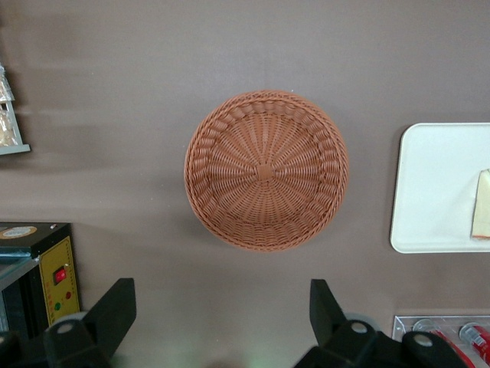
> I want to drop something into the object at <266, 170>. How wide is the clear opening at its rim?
27 cm
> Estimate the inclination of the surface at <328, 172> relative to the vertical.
32°
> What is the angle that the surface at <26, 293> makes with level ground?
28°
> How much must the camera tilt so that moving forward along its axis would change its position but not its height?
77°
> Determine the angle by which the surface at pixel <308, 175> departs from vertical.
84°
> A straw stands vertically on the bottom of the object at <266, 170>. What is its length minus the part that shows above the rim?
5 cm
